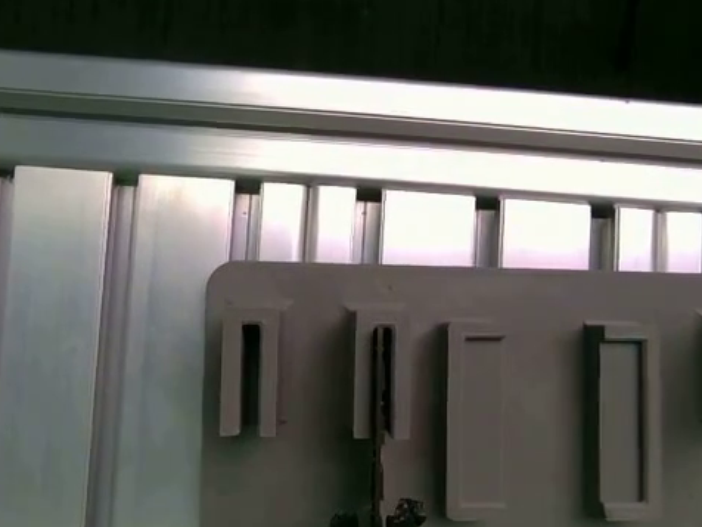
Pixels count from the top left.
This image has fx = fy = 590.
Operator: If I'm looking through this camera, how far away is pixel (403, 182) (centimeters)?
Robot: Approximately 19.5 cm.
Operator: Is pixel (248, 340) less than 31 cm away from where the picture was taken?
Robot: yes
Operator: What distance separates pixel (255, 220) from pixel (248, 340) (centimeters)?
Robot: I get 4.1 cm.
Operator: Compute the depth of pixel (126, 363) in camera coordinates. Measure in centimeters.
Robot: Maybe 18.1 cm.
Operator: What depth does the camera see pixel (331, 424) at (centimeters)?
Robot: 18.0 cm from the camera.
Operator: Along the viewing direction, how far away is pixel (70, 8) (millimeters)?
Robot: About 1003 mm.
